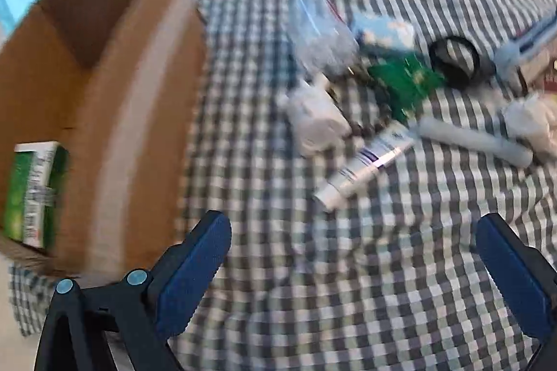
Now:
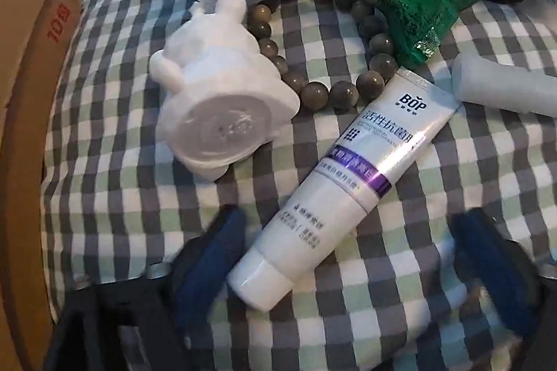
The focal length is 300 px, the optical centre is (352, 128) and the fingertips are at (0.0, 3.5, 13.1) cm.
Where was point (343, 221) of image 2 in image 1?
[365, 177]
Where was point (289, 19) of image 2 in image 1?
[343, 89]
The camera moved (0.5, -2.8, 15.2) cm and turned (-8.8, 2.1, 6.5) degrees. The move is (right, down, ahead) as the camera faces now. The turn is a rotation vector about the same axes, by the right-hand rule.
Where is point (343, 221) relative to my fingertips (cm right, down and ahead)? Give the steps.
Same point in image 1: (365, 177)
Lens distortion: small
With the camera's turn undone = (365, 177) rotated by (8.8, -2.1, -6.5) degrees = (357, 129)
Shift in y = 129 - 221 = -92 px
Pixels from centre = 129 - 128 = 1 px
Depth = (focal length * move down - pixels from centre * move ahead) / shift = (300 * (-2.8) - 1 * 15.2) / (-92) = (-840 - 15.2) / (-92) = -855.2 / (-92) = 9.3 cm
Right of the camera = (x - centre x) * depth / focal length = (343 - 352) * 9.3 / 300 = -0.3 cm
Down from the camera = (y - centre y) * depth / focal length = (221 - 128) * 9.3 / 300 = 2.9 cm
From the fingertips = (right, down, depth) - fingertips = (-0.3, 2.9, 9.3) - (0.0, 3.5, 13.1) = (-0.3, -0.6, -3.8) cm
Is that point where the fingertips would close? maybe
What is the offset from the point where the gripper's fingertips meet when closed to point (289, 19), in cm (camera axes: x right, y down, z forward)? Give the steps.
Same point in image 1: (343, 89)
Lens distortion: too large to triangulate
Depth: about 13.6 cm
Right of the camera: about -3.1 cm
Down from the camera: about -5.3 cm
From the fingertips = (right, down, depth) - fingertips = (-3.1, -5.3, 13.6) - (0.0, 3.5, 13.1) = (-3.1, -8.8, 0.5) cm
Is that point where the fingertips would close? no
